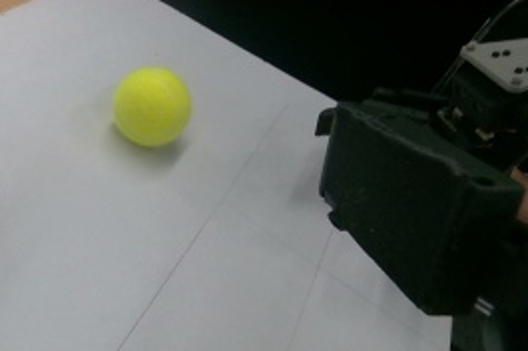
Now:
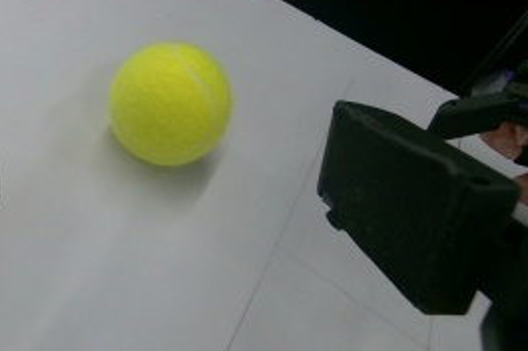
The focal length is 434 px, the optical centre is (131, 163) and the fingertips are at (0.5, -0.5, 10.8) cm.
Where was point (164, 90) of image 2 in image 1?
[147, 93]
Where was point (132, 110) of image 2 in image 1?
[128, 107]
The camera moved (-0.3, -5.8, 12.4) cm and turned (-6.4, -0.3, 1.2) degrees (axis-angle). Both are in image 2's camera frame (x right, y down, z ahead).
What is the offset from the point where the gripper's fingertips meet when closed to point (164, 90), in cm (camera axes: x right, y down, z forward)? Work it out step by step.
Same point in image 1: (147, 93)
Lens distortion: small
Corrected for the turn = (147, 93) rotated by (6.4, 0.3, -1.2) degrees = (148, 42)
Disparity in y = 42 - 90 = -48 px
Pixels from centre = 42 - 163 = -121 px
Depth = (focal length * move down - pixels from centre * move ahead) / disparity = (434 * (-5.8) - (-121) * 12.4) / (-48) = (-2517.2 - (-1500.4)) / (-48) = -1016.8 / (-48) = 21.2 cm
Right of the camera = (x - centre x) * depth / focal length = (164 - 131) * 21.2 / 434 = 1.6 cm
Down from the camera = (y - centre y) * depth / focal length = (90 - 163) * 21.2 / 434 = -3.6 cm
From the fingertips = (right, down, depth) - fingertips = (1.6, -3.6, 21.2) - (0.5, -0.5, 10.8) = (1.1, -3.1, 10.4) cm
Between the fingers? no
